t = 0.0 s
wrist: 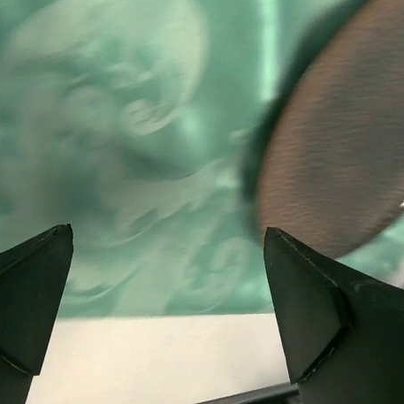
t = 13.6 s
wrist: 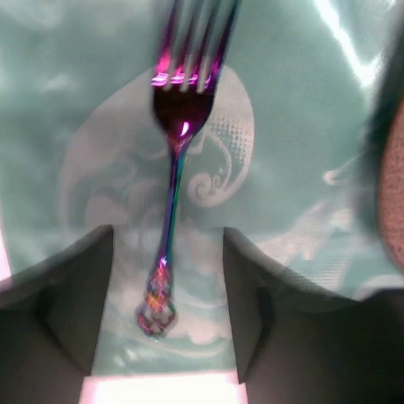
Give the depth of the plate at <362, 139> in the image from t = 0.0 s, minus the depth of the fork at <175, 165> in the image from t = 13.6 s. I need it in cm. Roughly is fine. 11cm.
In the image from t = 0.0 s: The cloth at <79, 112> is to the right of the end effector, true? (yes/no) No.
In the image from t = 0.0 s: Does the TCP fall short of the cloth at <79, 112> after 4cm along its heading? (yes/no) Yes.
